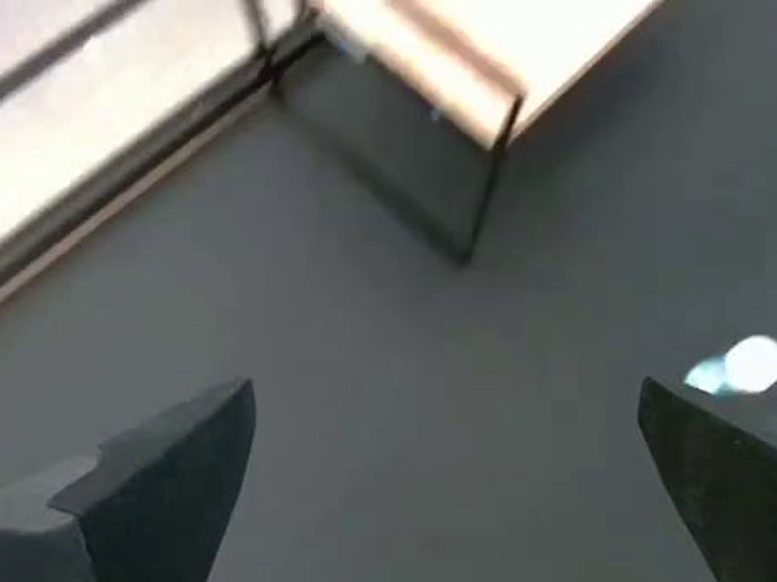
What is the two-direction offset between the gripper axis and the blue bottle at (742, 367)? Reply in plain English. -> To center the blue bottle at (742, 367) on the tool axis, the gripper moves 7.2 inches to the right and 3.1 inches down.
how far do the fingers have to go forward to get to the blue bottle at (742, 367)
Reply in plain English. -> The forward distance from the fingertips along the approach axis to the blue bottle at (742, 367) is 6.9 inches.
